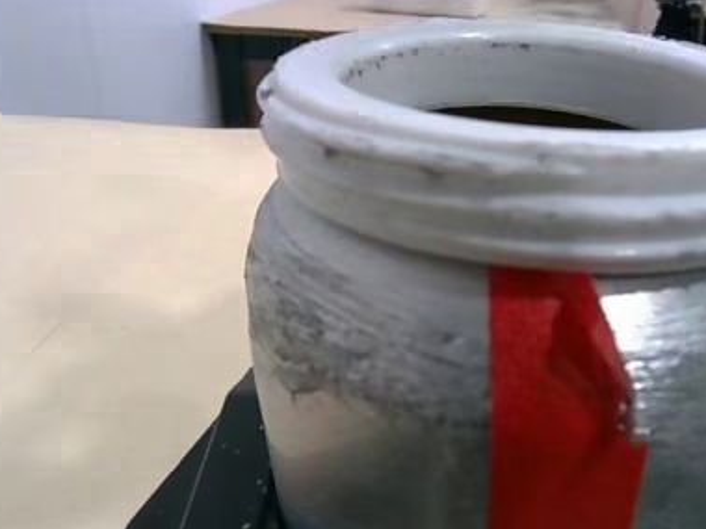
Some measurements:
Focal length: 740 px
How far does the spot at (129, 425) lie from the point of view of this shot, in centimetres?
32.3 cm or so.
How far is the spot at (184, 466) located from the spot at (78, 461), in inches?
Around 10.3 in.
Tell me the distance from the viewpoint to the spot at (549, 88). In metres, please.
Its depth is about 0.069 m.
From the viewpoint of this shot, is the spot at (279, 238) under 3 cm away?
No.
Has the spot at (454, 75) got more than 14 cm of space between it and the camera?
No.
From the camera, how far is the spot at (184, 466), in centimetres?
The depth is 6.8 cm.
